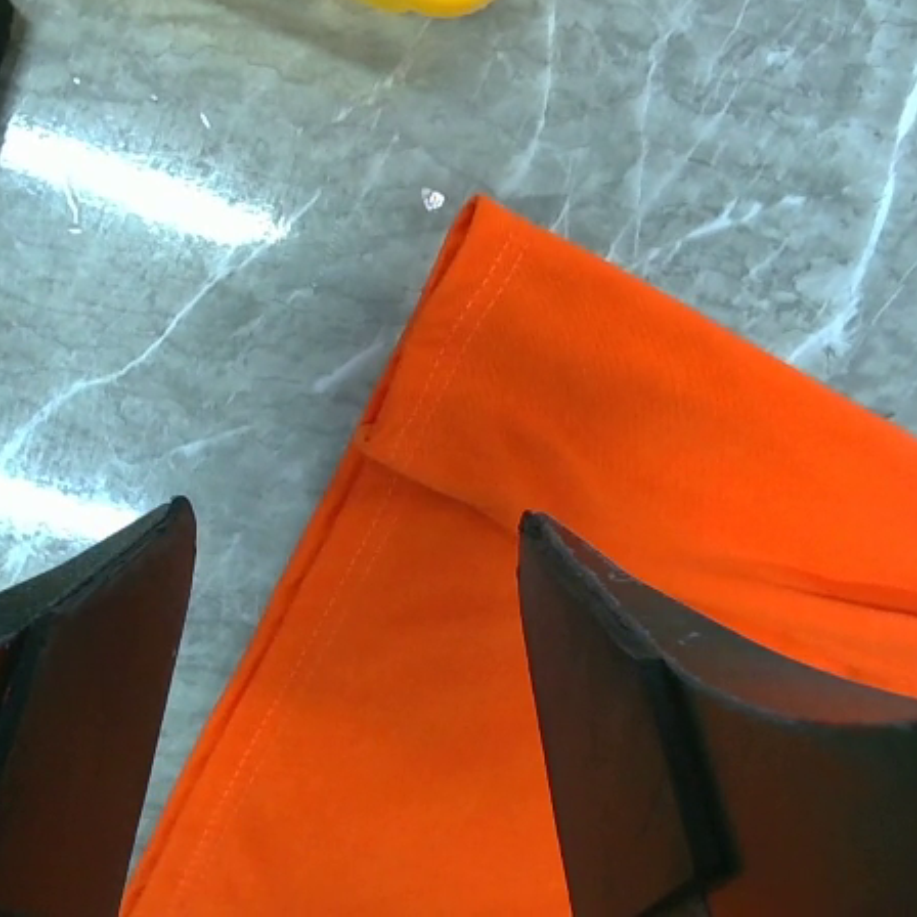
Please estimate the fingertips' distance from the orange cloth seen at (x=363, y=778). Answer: 15.4 cm
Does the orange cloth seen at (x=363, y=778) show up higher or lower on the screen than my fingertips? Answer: lower
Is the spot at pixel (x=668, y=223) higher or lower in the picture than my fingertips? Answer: higher
